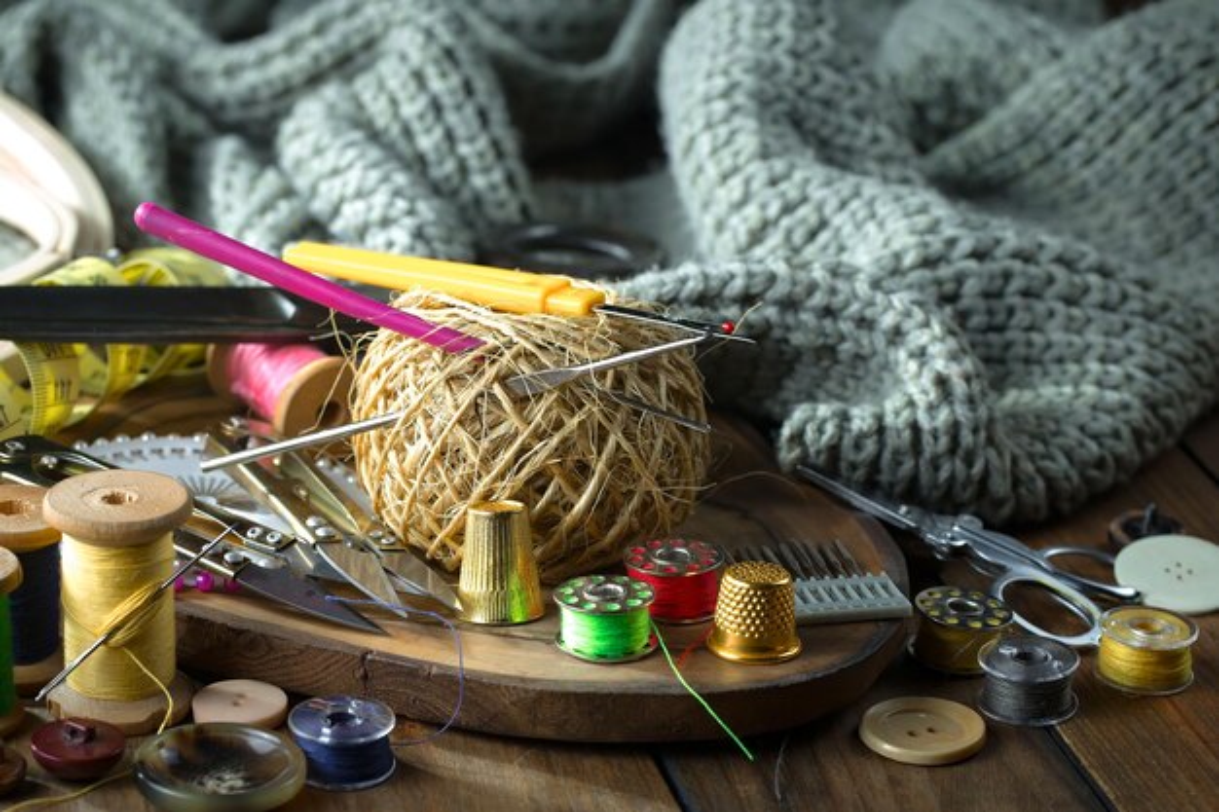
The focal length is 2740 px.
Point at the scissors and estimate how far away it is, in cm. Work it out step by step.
Location: (996, 555)
Opposite edges: (797, 466), (1136, 602)
Size in the image = √((1136 − 797)² + (602 − 466)²) = 365 px
True size ≈ 9.6 cm
Depth = focal length × true size ÷ size in the image = 2740 × 9.6 ÷ 365 = 72.1 cm
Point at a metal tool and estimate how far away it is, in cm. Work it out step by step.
Location: (481, 285)
Opposite edges: (283, 254), (750, 339)
Size in the image = √((750 − 283)² + (339 − 254)²) = 475 px
True size ≈ 11.9 cm
Depth = focal length × true size ÷ size in the image = 2740 × 11.9 ÷ 475 = 68.6 cm
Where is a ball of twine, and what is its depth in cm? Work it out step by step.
Location: (528, 437)
Opposite edges: (353, 413), (707, 456)
Size in the image = √((707 − 353)² + (456 − 413)²) = 357 px
True size ≈ 8.7 cm
Depth = focal length × true size ÷ size in the image = 2740 × 8.7 ÷ 357 = 66.8 cm
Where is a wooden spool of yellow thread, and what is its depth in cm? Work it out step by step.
Location: (111, 592)
Opposite edges: (113, 472), (127, 733)
Size in the image = √((127 − 113)² + (733 − 472)²) = 261 px
True size ≈ 6.0 cm
Depth = focal length × true size ÷ size in the image = 2740 × 6.0 ÷ 261 = 63.0 cm
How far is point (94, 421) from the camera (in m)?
0.783
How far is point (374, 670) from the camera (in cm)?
64.1
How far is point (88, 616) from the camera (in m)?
0.630
